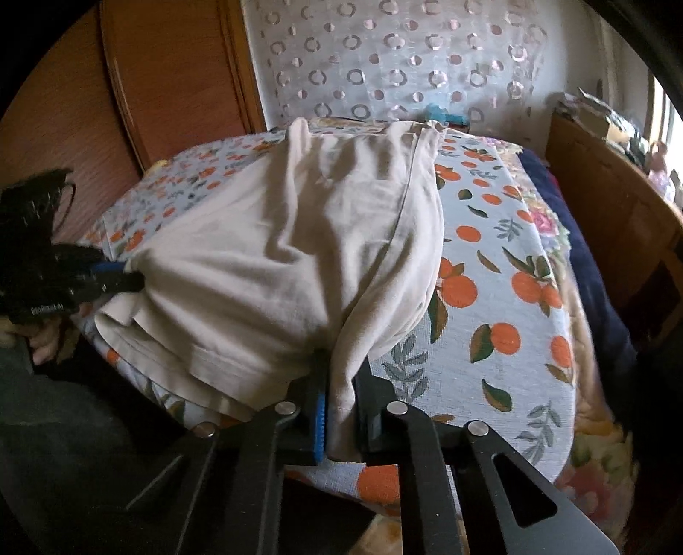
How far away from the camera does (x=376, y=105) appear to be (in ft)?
5.390

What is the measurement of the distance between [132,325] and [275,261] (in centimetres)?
12.6

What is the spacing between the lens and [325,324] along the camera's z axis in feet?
0.418

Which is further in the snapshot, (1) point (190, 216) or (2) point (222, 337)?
(1) point (190, 216)

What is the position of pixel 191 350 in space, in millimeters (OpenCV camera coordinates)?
(-87, 35, 131)

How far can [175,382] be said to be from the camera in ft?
0.431

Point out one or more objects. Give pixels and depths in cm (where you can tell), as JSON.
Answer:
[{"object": "cloth", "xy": [299, 239], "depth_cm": 17.1}, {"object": "wooden headboard panel", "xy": [162, 86]}, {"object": "dark blue blanket", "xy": [576, 239]}]

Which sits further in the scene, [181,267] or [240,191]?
[240,191]

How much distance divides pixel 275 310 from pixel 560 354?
17.6cm

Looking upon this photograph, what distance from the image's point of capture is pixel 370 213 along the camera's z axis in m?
0.168

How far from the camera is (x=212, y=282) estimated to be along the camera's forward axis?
140 millimetres

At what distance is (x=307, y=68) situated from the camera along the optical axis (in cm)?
149.1

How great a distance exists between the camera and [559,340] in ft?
0.418

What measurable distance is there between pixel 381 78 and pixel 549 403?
2109 mm

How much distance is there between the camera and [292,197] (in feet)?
0.675

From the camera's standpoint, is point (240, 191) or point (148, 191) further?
point (148, 191)

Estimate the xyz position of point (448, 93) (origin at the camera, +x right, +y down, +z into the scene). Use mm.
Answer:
(767, -1419, 1403)

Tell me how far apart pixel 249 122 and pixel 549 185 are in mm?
1510
